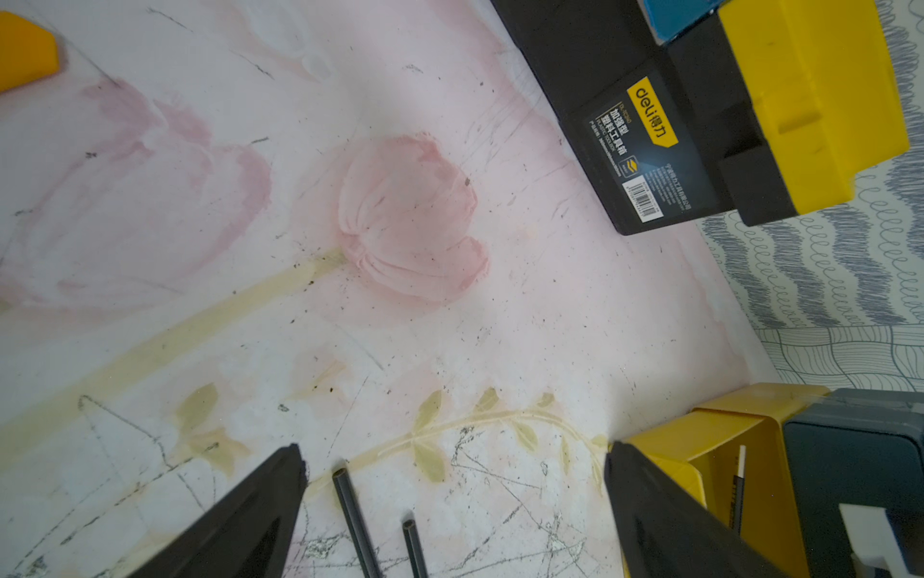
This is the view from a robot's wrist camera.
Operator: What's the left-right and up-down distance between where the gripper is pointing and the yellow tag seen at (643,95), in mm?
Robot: 145mm to the right, 95mm up
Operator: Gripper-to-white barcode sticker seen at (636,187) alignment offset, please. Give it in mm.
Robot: 165mm to the right, 26mm up
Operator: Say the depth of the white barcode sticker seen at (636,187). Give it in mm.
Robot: 295mm
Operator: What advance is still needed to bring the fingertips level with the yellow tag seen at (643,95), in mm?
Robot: 222mm
